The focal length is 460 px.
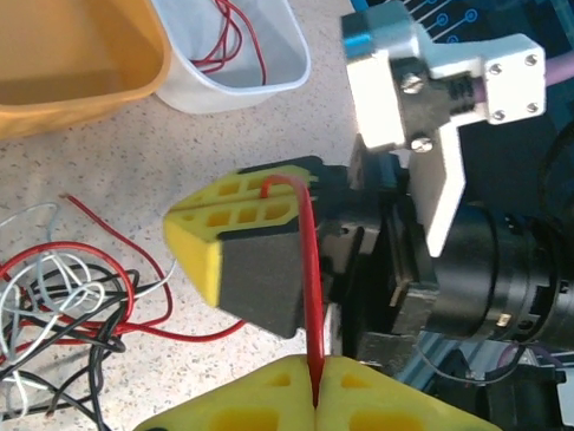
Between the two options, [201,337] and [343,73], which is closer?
[201,337]

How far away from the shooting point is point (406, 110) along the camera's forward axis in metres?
0.135

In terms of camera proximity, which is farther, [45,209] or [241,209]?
[45,209]

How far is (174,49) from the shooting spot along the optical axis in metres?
0.334

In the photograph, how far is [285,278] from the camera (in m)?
0.172

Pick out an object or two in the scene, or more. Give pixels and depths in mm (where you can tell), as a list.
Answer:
- white bin (275, 39): 464 mm
- orange bin (39, 39): 335 mm
- red cable (312, 275)

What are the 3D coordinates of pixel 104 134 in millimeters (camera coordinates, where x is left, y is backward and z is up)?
(136, -350, 61)

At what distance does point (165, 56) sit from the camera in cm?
32.6

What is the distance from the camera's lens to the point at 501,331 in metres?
0.178

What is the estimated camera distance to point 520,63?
0.393 feet

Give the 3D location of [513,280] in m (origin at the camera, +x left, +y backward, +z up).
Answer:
(-0.086, -0.170, -0.025)

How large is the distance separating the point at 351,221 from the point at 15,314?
0.218 meters

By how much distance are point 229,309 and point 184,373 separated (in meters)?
0.174

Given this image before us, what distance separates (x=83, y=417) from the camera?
0.281 metres

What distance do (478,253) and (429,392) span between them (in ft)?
1.204

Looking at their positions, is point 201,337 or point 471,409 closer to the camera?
point 201,337

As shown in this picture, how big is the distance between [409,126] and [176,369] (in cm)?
26.1

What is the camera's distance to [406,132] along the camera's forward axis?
0.456 ft
